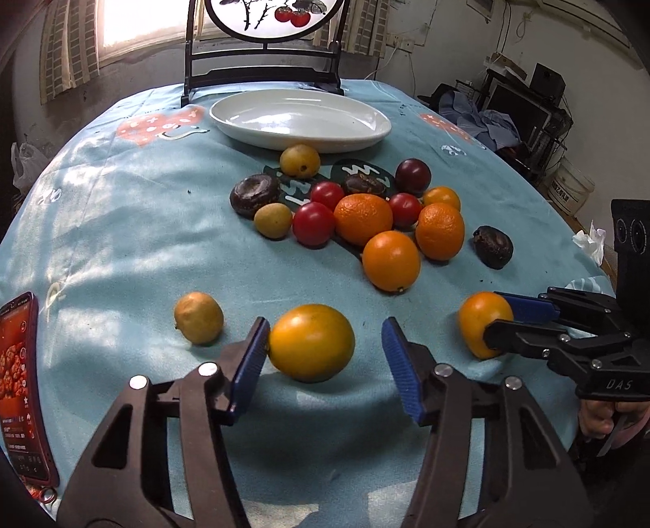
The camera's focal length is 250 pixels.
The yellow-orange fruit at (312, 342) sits 9.9 centimetres from the camera.
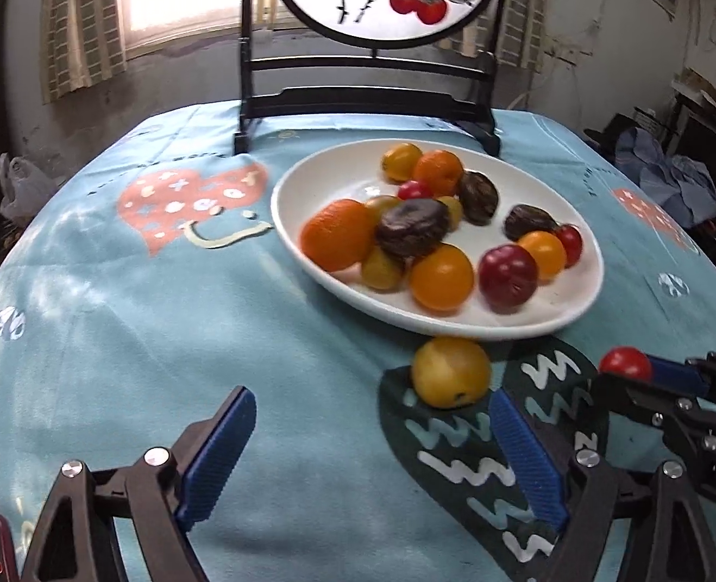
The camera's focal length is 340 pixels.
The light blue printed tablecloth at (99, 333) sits 16.7 centimetres from the camera.
